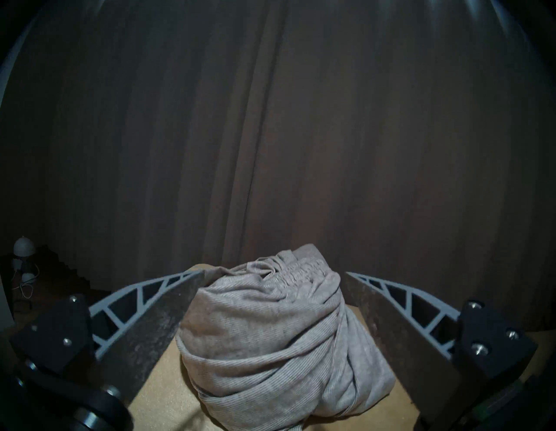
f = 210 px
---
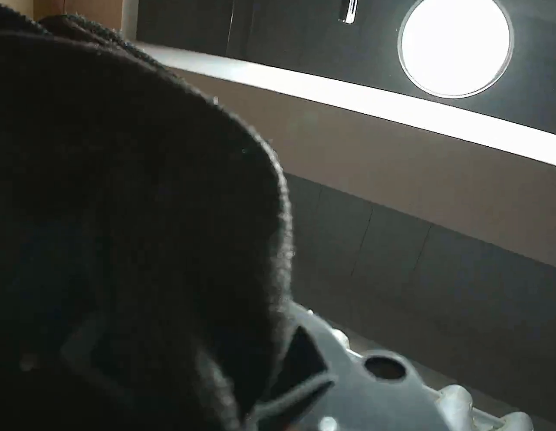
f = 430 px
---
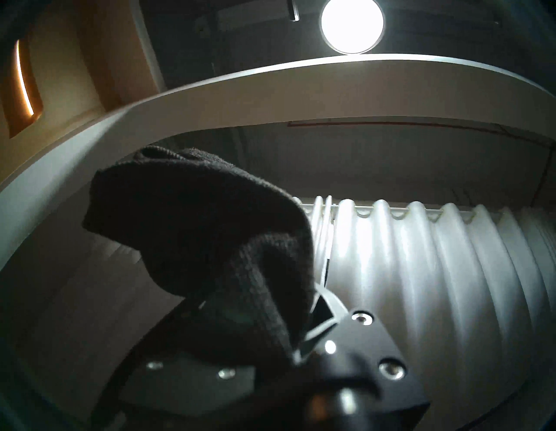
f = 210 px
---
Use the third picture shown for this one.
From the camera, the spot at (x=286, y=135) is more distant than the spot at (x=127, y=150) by 257.4 cm.
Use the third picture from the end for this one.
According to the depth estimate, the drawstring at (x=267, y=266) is 28.7 cm from the camera.
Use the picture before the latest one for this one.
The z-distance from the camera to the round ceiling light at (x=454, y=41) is 164.1 cm.
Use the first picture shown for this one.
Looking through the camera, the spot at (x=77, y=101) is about 119.1 cm away.
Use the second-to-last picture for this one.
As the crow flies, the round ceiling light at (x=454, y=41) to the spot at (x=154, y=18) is 226.2 cm.
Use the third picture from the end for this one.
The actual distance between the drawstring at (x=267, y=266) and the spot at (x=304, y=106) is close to 78.6 cm.
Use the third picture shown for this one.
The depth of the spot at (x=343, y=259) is 115.8 cm.
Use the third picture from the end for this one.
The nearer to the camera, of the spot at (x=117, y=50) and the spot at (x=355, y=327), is the spot at (x=355, y=327).
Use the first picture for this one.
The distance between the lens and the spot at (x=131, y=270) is 113.8 cm.
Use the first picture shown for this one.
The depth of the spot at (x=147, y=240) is 106.2 cm.
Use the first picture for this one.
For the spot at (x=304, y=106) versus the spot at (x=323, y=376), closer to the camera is the spot at (x=323, y=376).
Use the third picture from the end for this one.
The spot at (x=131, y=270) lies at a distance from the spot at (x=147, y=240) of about 25.5 cm.
